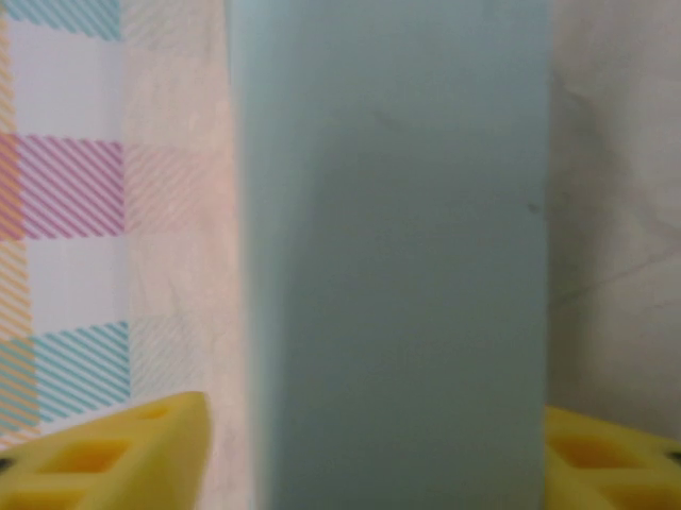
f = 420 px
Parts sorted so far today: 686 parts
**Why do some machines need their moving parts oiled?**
Oil reduces friction between the moving parts, so they run smoothly and wear out more slowly.

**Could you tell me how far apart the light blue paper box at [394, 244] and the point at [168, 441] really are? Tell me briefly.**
Estimated: 5.3 centimetres.

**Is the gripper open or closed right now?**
It's open.

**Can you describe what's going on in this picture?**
A plain, pale blue-grey object with straight sides fills the middle of this close-up view. Yellow gripper parts show at the lower left and lower right. A striped check pattern in pink, teal and orange on white runs down the left side, and a plain pale surface lies on the right.

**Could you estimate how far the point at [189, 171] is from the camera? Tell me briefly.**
Somewhere near 26.4 centimetres.

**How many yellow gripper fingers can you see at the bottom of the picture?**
There are two yellow gripper fingers in view.

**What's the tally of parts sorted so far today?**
686 parts

